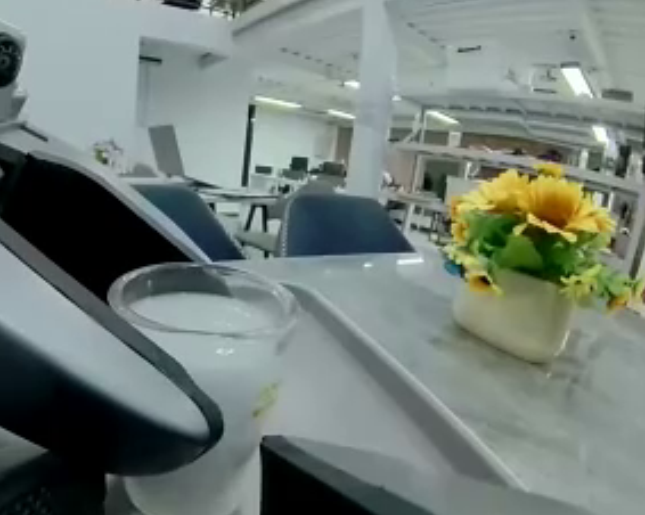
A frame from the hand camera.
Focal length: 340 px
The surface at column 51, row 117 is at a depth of 1.71 m.
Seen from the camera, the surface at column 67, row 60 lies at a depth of 1.77 m.
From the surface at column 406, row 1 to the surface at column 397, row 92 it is 0.80 m.
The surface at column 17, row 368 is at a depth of 0.05 m.
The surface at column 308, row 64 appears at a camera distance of 4.86 m.
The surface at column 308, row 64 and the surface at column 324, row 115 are 1.00 m apart.
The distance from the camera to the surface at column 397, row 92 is 3.18 m.
